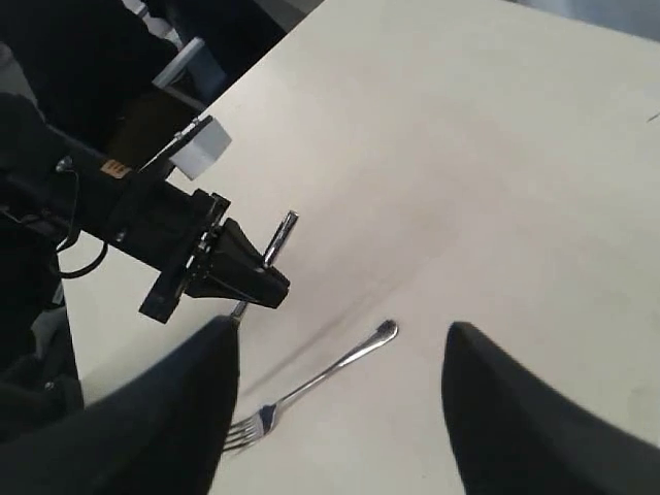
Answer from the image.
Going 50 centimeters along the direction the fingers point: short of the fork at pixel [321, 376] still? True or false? false
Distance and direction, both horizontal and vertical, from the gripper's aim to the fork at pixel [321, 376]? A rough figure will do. left by 1 centimeter, then down by 21 centimeters
